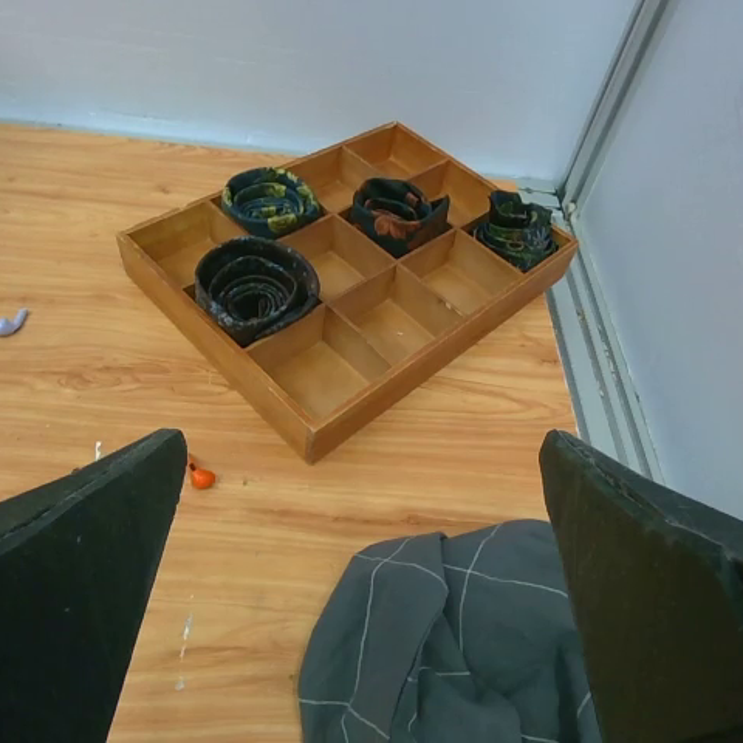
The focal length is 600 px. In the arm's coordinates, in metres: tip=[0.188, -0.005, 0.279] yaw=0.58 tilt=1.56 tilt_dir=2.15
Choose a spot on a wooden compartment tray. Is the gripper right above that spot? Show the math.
Wooden compartment tray: pixel (393, 321)
Going straight down, the gripper lands at: (313, 678)
Error right in the image ≈ 0.050 m
Error up in the image ≈ 0.306 m
Image right, in the arm's axes = (cos(yaw), sin(yaw)) = (cos(0.58), sin(0.58)) = (0.836, 0.548)
Image up, in the arm's axes = (-sin(yaw), cos(yaw)) = (-0.548, 0.836)
Move = error right × image right + error up × image up = 0.050 × (0.836, 0.548) + 0.306 × (-0.548, 0.836) = (-0.126, 0.283) m
Target = tip + move = (0.188, -0.005) + (-0.126, 0.283) = (0.062, 0.278) m
Length of the move = √((-0.126)² + 0.283²) = 0.310 m
Lined up (within 0.02 m)? 0.310 ≥ 0.02, so no
